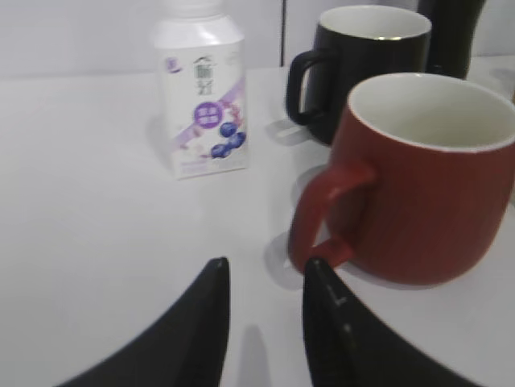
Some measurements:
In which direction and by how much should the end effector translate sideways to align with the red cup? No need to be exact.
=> right 6 centimeters
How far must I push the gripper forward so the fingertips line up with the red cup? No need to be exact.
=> about 6 centimeters
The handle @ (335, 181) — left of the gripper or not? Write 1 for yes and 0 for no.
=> 0
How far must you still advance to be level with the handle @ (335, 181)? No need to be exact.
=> about 6 centimeters
